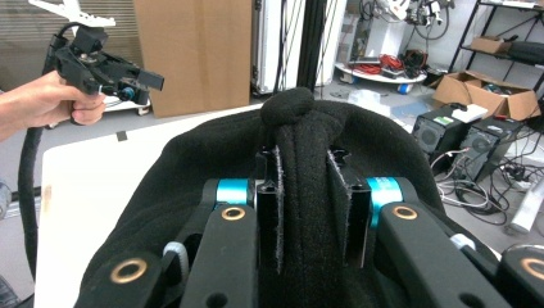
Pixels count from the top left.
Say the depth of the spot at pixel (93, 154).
22.3 inches
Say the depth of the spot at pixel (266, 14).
69.5 inches
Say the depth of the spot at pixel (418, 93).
110.5 inches
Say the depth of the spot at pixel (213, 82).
74.4 inches
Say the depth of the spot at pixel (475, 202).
58.7 inches
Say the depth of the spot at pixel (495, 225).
53.3 inches
